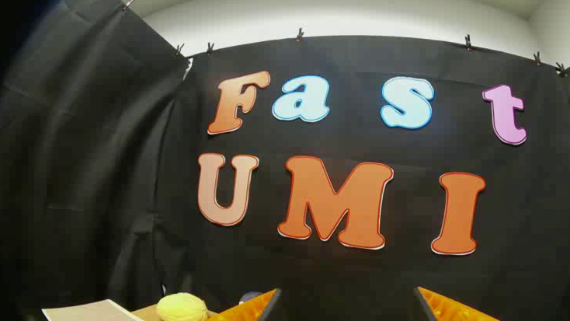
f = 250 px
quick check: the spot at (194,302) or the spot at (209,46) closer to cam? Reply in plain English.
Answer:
Should be the spot at (194,302).
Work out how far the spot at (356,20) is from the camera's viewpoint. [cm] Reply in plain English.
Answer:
About 104.8 cm from the camera.
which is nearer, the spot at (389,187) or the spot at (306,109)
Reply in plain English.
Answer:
the spot at (389,187)
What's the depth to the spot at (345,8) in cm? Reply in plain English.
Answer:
109.3 cm or so.
